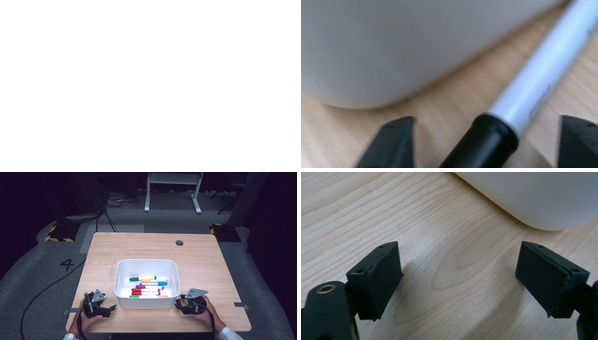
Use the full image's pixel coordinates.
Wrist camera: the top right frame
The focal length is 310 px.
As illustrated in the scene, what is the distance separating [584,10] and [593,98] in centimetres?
3.7

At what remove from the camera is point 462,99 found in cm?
12.2

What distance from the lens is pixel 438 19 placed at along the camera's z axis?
8.7 cm

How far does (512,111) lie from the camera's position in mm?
93

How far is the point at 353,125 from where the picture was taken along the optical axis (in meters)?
0.117

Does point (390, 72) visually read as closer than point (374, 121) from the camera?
Yes

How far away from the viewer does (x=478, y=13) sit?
0.097m

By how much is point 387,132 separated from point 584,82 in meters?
0.084

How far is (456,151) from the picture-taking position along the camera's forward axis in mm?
86

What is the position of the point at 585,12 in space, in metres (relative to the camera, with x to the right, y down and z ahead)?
(0.056, -0.029, 0.130)

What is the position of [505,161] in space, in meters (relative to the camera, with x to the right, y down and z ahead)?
(0.018, 0.025, 0.099)

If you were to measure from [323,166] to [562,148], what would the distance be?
3.16 inches

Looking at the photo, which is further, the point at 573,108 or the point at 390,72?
the point at 573,108

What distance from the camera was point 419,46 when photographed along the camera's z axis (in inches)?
3.60

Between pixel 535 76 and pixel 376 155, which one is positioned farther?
pixel 535 76

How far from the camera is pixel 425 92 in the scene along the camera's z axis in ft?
0.407

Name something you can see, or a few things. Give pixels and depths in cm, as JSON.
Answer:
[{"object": "black-capped marker", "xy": [494, 140], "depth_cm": 8.6}]

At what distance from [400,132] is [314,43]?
1.18 inches
